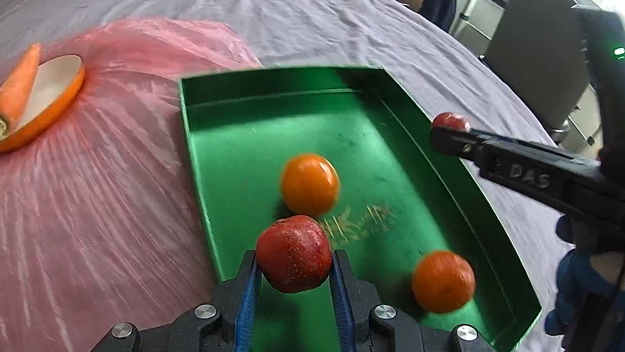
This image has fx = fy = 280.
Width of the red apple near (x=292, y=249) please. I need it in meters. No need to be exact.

Probably around 0.03 meters.

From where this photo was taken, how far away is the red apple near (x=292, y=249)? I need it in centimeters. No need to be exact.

Looks like 10 centimeters.

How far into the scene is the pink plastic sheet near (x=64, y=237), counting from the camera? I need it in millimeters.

Roughly 144 millimeters.

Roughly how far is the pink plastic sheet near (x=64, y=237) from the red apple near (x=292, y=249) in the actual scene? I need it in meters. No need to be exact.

Around 0.16 meters, point to point.

